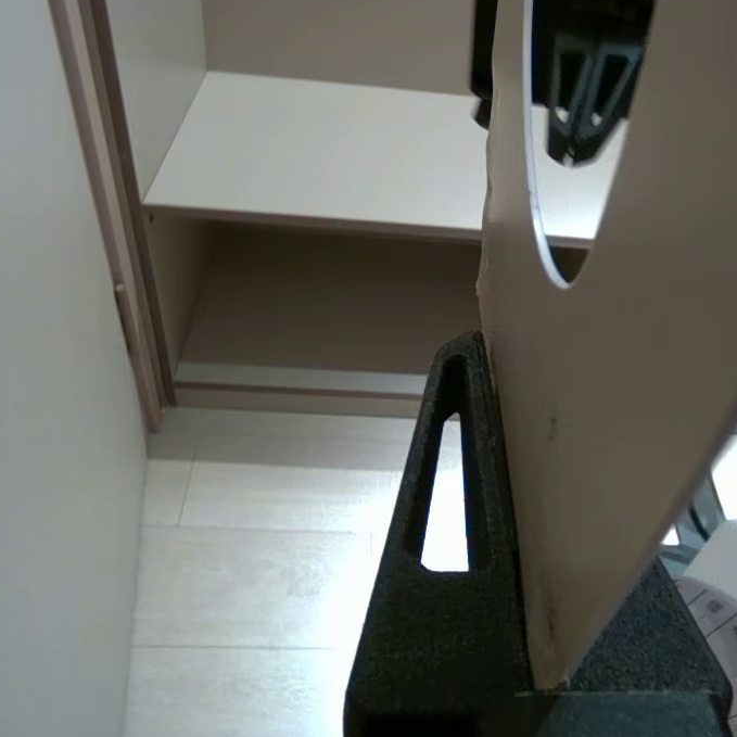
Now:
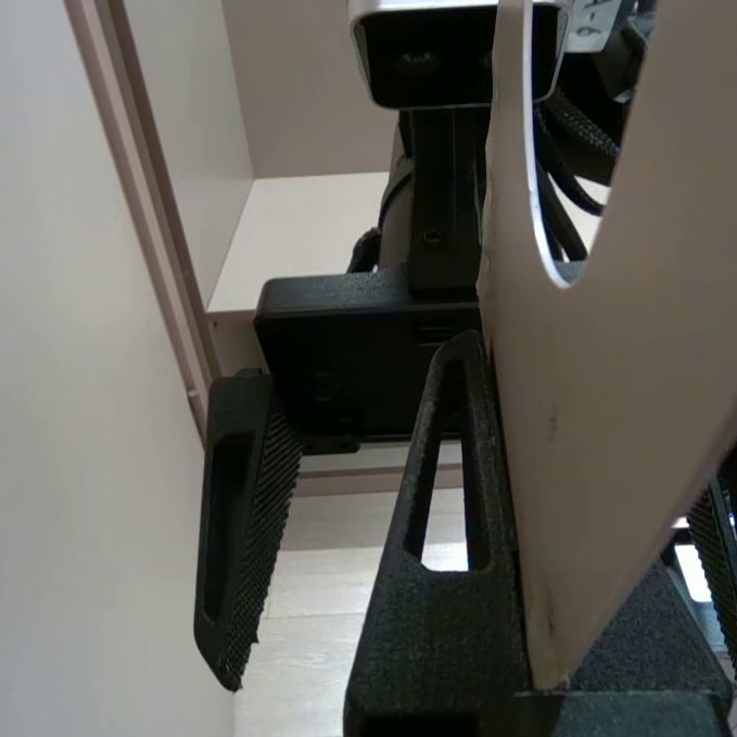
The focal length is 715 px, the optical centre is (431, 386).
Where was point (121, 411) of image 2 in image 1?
[39, 294]
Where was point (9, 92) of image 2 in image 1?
out of view
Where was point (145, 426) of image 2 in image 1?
[66, 313]
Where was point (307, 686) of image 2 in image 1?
[213, 596]
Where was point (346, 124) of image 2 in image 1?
[312, 26]
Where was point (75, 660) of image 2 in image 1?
out of view
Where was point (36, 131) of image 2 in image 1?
out of view
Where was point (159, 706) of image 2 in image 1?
[56, 600]
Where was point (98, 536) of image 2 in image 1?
[4, 420]
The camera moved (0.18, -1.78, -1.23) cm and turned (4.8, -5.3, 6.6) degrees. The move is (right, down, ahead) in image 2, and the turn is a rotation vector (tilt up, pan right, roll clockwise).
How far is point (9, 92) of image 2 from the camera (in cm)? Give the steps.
Same point in image 1: out of view, so can't triangulate
Depth ≈ 61.8 cm
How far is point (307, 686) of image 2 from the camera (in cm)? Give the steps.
Same point in image 1: (213, 596)
Lens distortion: small
Corrected for the turn = (213, 596) rotated by (-4.8, 5.3, -6.6) degrees = (307, 678)
Parallax in y = 678 - 686 = -8 px, too small to triangulate
Depth ≈ 105.3 cm
